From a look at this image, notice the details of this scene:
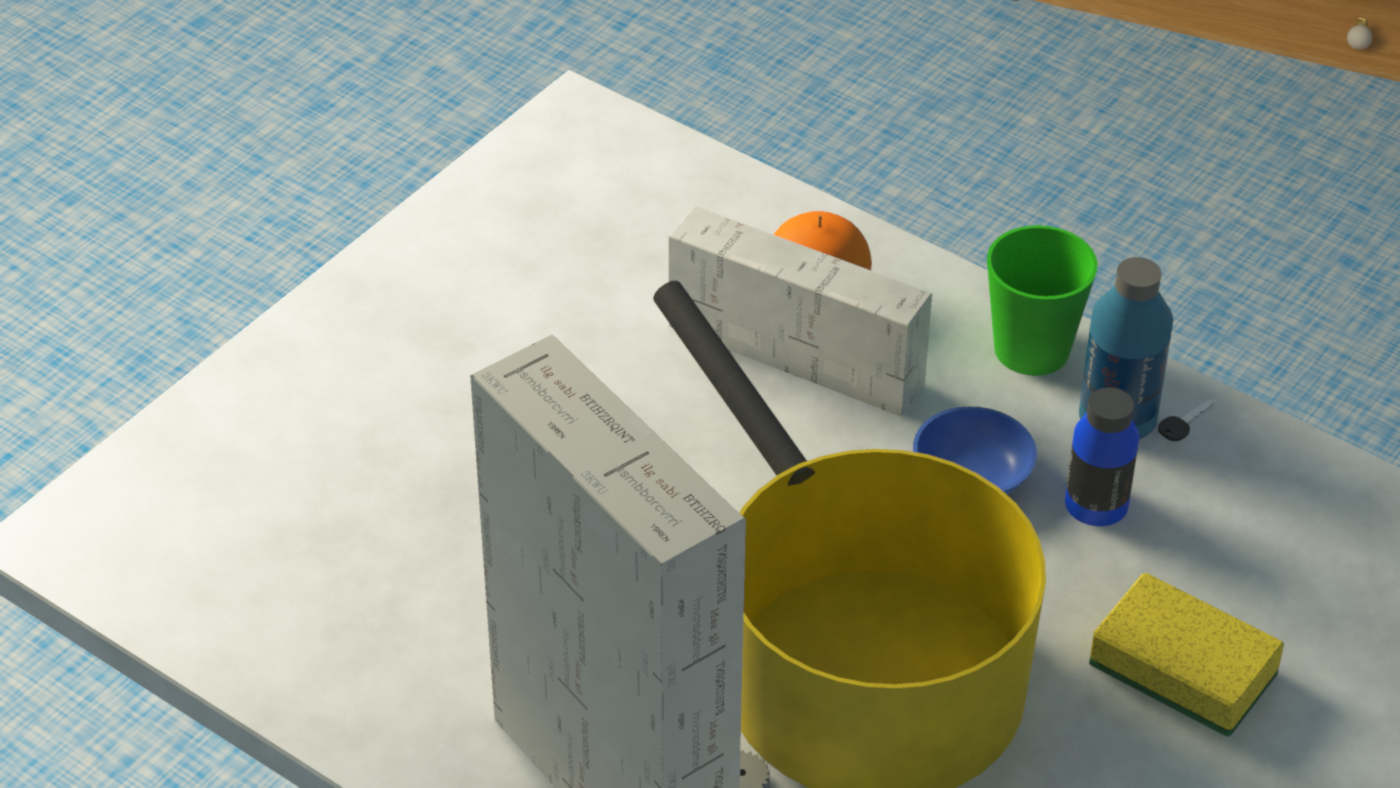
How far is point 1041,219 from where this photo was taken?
331.6 cm

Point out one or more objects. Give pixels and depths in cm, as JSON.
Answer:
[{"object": "cup", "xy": [1038, 296], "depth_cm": 203.2}, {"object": "pot", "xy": [874, 602], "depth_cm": 193.8}]

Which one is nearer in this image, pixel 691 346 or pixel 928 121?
pixel 691 346

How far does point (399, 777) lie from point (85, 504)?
33.0 centimetres

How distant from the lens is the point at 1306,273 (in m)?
3.253

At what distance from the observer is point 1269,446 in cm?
204.9

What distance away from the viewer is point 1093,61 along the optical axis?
3523 millimetres

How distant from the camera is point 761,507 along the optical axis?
6.123 feet

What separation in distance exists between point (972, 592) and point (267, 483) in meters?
0.492

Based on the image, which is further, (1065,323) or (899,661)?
(1065,323)

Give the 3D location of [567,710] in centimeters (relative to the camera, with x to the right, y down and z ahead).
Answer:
(-8.0, 19.0, 175.6)

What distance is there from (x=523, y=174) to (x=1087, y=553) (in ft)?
1.837

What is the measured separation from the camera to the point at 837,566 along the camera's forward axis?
1951 mm

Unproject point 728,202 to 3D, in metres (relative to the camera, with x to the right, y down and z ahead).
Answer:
(0.022, -0.146, 2.233)

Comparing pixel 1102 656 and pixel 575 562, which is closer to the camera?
pixel 575 562

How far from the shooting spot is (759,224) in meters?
2.215

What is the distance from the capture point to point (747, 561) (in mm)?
1881

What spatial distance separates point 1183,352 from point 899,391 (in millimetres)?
1175
